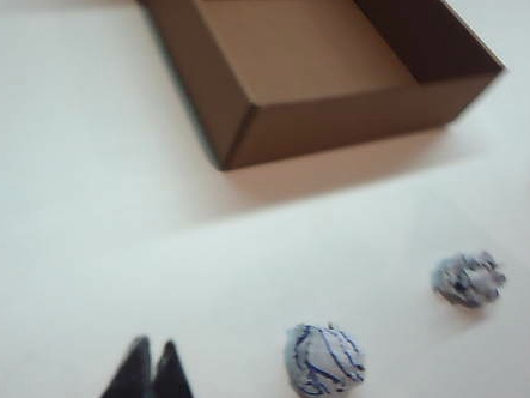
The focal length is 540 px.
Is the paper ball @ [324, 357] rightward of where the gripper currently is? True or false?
true

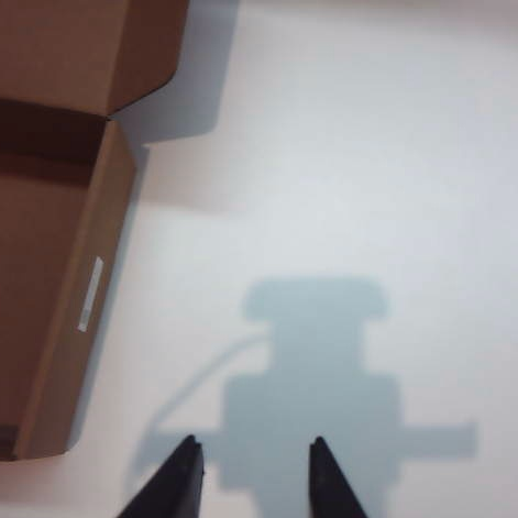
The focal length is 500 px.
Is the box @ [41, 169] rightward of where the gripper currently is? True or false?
false

